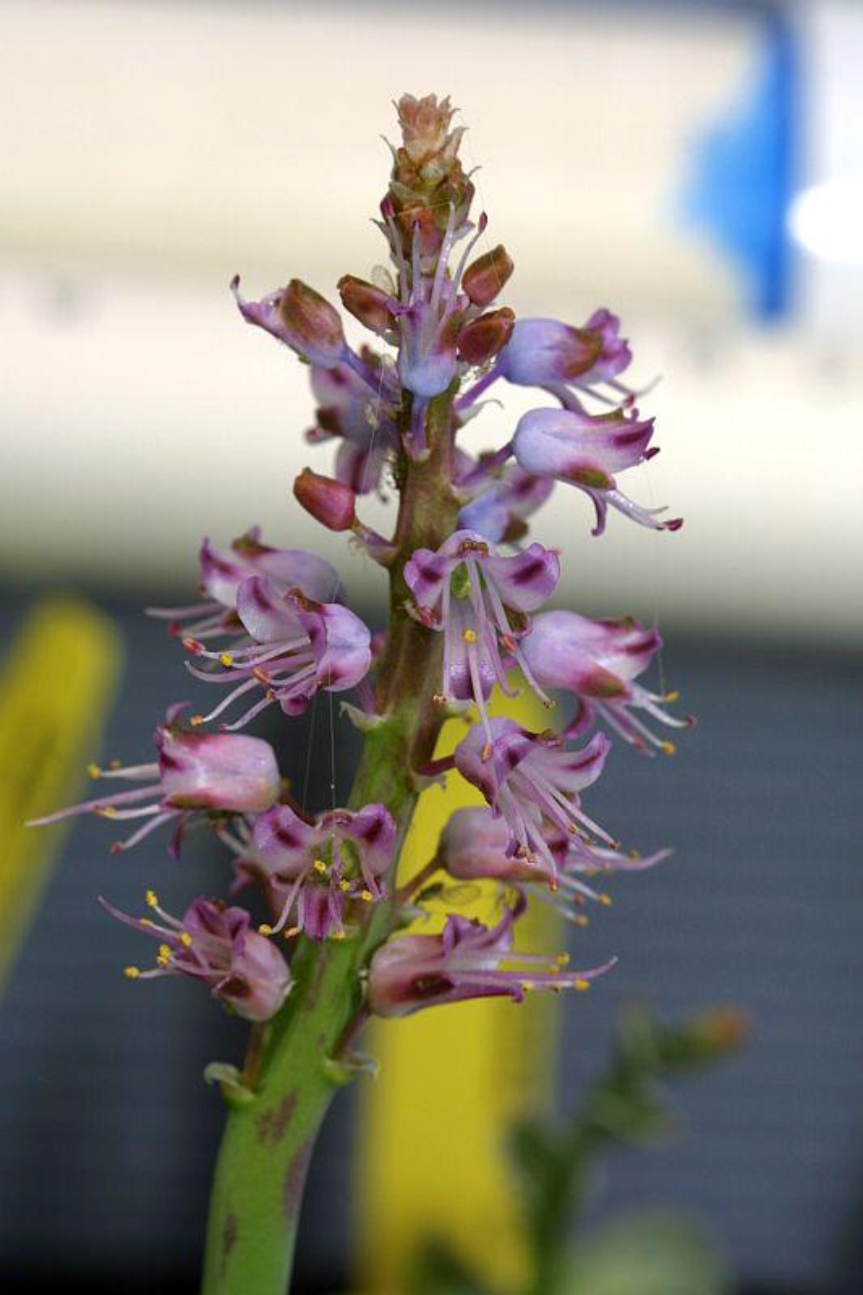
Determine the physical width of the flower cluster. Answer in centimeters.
Around 3.6 cm.

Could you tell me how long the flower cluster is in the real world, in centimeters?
Around 6.2 cm.

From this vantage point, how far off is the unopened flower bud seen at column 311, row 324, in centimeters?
Around 17.6 cm.

